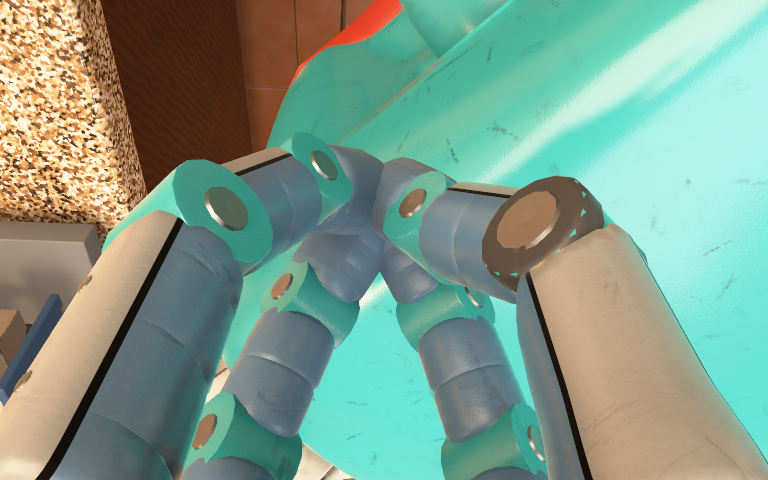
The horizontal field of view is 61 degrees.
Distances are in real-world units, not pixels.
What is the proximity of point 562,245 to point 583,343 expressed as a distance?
0.047 ft

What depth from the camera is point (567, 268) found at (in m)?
0.07

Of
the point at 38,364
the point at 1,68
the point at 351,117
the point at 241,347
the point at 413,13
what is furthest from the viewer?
the point at 1,68

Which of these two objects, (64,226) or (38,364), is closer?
(38,364)

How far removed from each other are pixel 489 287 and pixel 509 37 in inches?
6.50

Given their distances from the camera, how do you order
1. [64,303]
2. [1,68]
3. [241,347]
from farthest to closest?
[64,303]
[1,68]
[241,347]

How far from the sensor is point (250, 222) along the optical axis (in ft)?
0.26

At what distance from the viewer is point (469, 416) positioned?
0.11 meters

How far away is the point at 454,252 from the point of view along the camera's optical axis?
0.292 ft

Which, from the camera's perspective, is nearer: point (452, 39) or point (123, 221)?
point (123, 221)

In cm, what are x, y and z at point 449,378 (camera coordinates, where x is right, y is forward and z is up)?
(1.1, 11.1, -2.4)

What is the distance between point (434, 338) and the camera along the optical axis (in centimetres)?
11.4

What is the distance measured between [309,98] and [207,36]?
885 millimetres

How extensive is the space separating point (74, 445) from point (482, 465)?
0.231ft

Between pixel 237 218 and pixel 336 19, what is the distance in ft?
4.82

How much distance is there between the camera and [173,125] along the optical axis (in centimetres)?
101.3

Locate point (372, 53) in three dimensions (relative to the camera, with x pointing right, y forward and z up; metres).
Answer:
(-0.008, 0.430, 0.124)

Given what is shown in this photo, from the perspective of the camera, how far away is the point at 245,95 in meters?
1.53

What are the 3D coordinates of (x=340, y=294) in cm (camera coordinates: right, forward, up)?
(-0.8, 11.8, -1.0)

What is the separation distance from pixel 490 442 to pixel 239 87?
1452 mm

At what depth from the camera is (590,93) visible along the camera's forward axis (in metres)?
0.20

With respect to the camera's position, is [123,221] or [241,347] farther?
[241,347]

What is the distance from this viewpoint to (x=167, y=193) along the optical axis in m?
0.07
